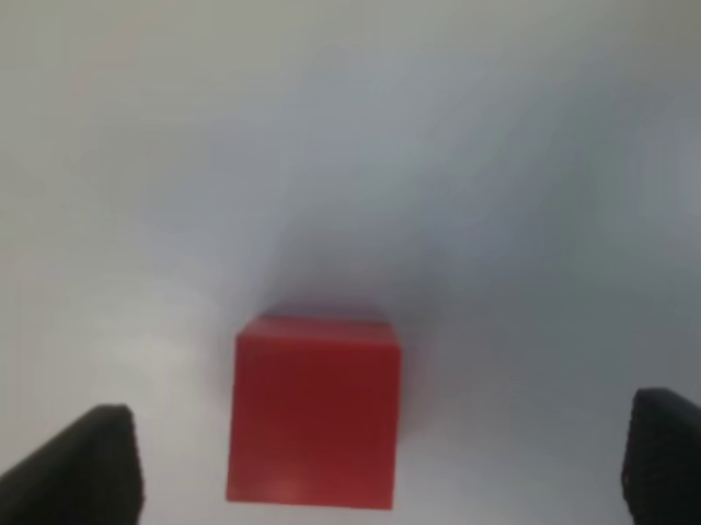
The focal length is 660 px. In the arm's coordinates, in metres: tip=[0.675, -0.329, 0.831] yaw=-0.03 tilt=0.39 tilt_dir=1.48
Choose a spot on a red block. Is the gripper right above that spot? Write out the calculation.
Red block: pixel (314, 418)
Going straight down, the gripper lands at: (364, 399)
Gap right in the image ≈ -0.011 m
Gap up in the image ≈ -0.004 m
Image right, in the arm's axes = (cos(yaw), sin(yaw)) = (cos(-0.03), sin(-0.03)) = (1.000, -0.030)
Image up, in the arm's axes = (-sin(yaw), cos(yaw)) = (0.030, 1.000)
Move = gap right × image right + gap up × image up = -0.011 × (1.000, -0.030) + (-0.004) × (0.030, 1.000) = (-0.011, -0.004) m
New position = tip + move = (0.675, -0.329) + (-0.011, -0.004) = (0.664, -0.333) m
Distance to move = √((-0.011)² + (-0.004)²) = 0.012 m
Lined up (within 0.02 m)? 0.012 < 0.02, so yes
